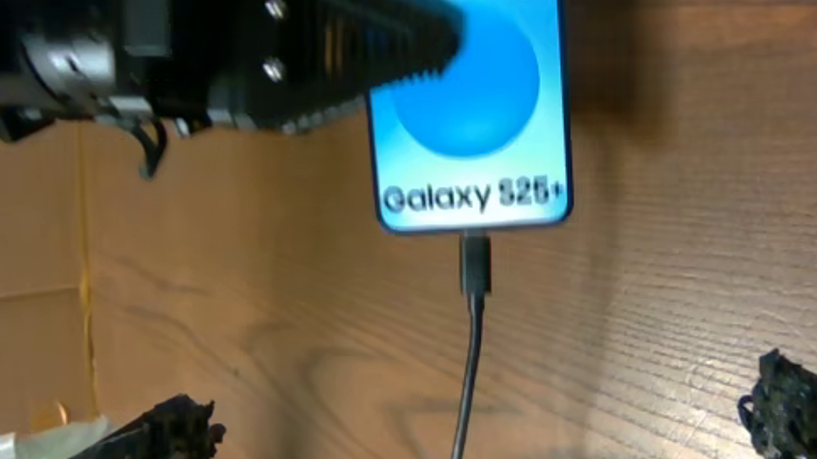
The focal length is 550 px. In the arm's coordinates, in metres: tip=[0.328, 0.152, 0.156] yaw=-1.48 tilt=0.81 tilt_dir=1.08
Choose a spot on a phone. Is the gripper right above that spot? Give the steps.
Phone: pixel (468, 127)
Spot straight below the gripper: (733, 306)
Error right in the image ~ -0.070 m
Error up in the image ~ 0.070 m
Image right, in the arm's axes = (cos(yaw), sin(yaw)) = (cos(-1.48), sin(-1.48)) = (0.091, -0.996)
Image up, in the arm's axes = (-sin(yaw), cos(yaw)) = (0.996, 0.091)
Move = error right * image right + error up * image up = -0.070 * (0.091, -0.996) + 0.070 * (0.996, 0.091) = (0.063, 0.076) m
New position = tip + move = (0.328, 0.152) + (0.063, 0.076) = (0.391, 0.228) m
Length of the move = sqrt(0.063**2 + 0.076**2) = 0.099 m
Lined up (within 0.02 m)? 0.099 >= 0.02, so no
